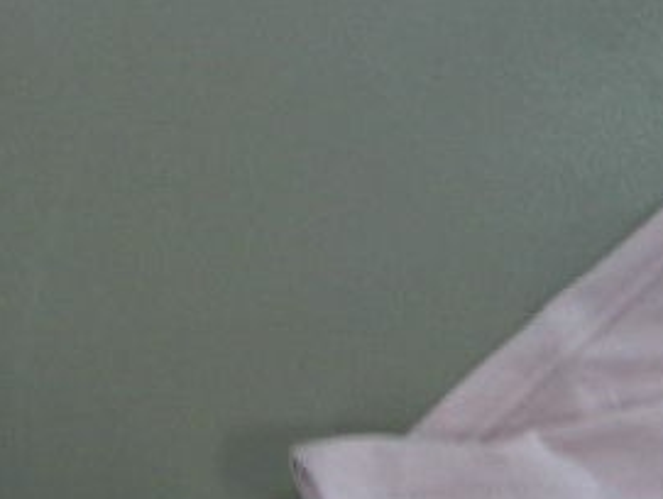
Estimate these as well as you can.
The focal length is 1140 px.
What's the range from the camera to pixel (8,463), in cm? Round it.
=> 28
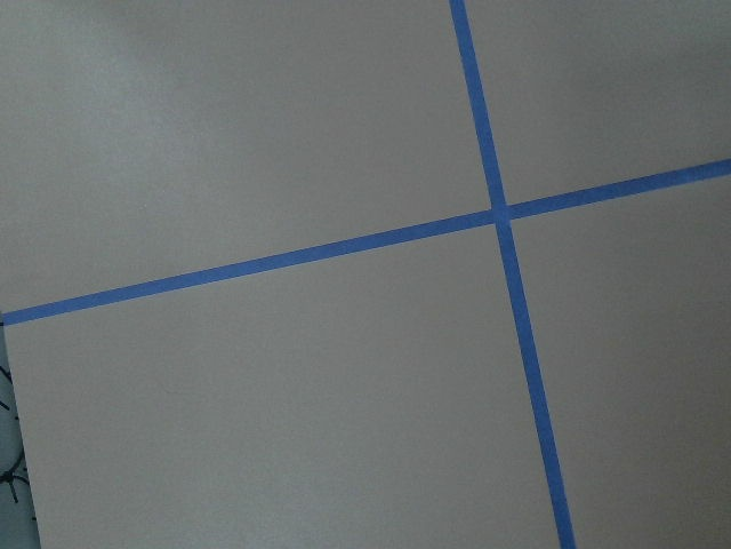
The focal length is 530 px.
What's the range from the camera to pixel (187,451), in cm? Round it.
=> 40
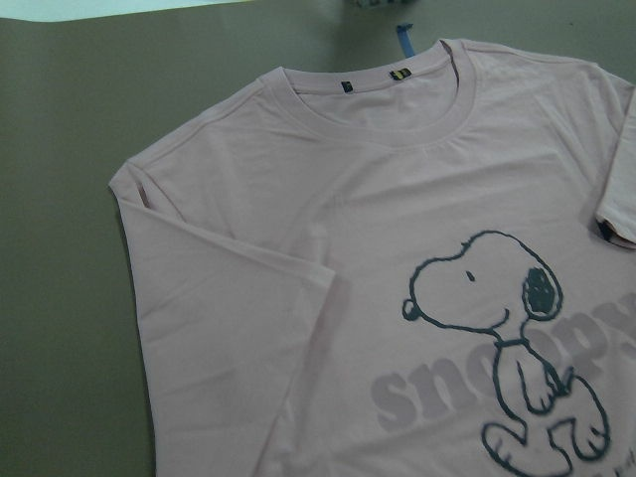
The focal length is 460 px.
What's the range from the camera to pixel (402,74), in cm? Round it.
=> 41
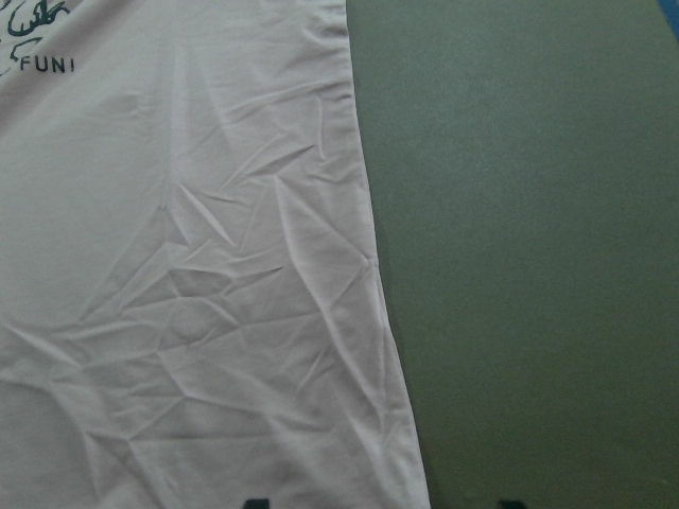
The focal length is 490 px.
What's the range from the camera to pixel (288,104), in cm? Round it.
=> 29
